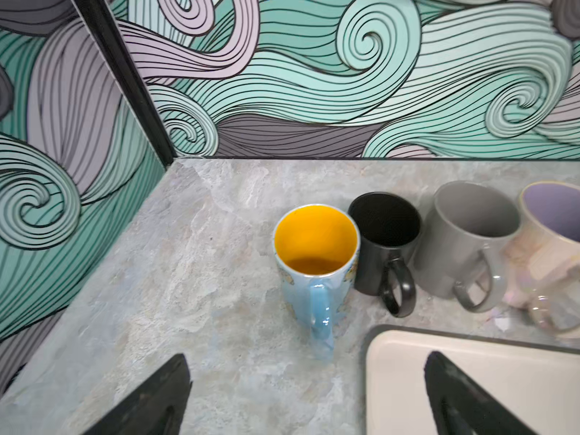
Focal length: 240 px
[request] Is pixel (x=431, y=27) nearer the camera than pixel (x=301, y=247), or is it the reverse?
[reply] pixel (x=301, y=247)
[request] closer to camera: pixel (x=16, y=57) or pixel (x=483, y=156)?
[reply] pixel (x=16, y=57)
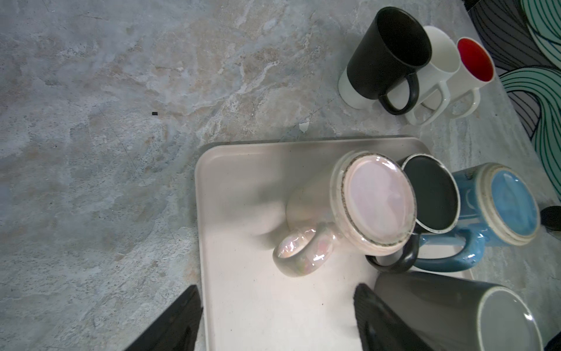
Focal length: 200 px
[request] Is pixel (x=320, y=281) nearer the camera than pixel (x=440, y=201), or is it the reverse?
[reply] pixel (x=440, y=201)
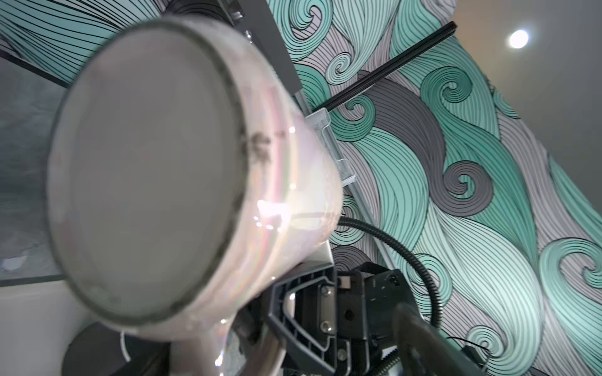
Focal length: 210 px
[request] Is pixel (x=483, y=140) nearer the camera than pixel (x=52, y=66), or is it the reverse?
[reply] pixel (x=52, y=66)
